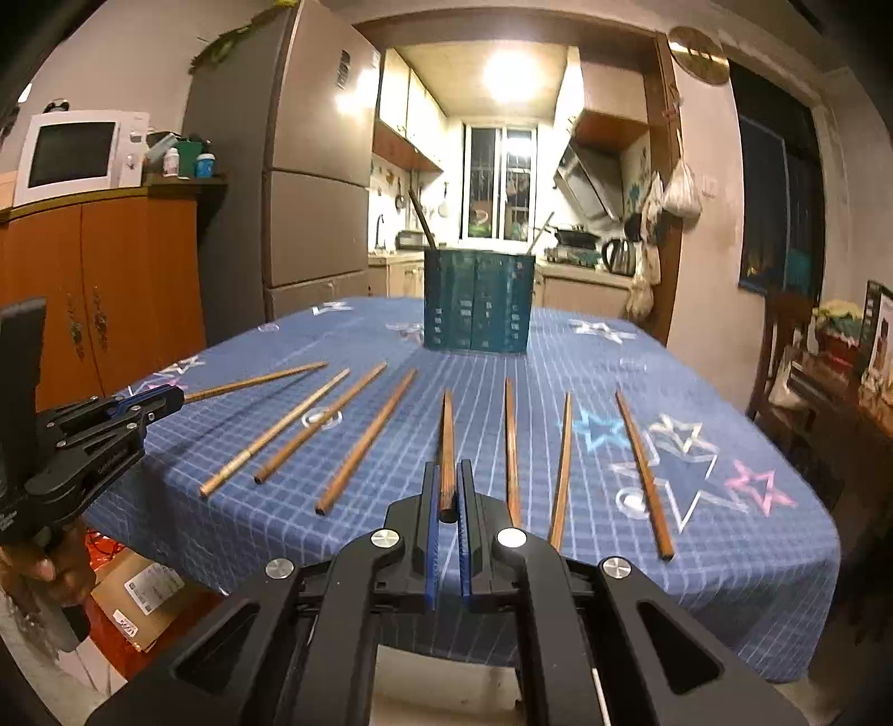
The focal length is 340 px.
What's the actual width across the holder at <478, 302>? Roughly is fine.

approximately 14 centimetres

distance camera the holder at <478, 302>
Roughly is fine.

approximately 44 centimetres

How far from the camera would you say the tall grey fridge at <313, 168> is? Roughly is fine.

approximately 88 centimetres

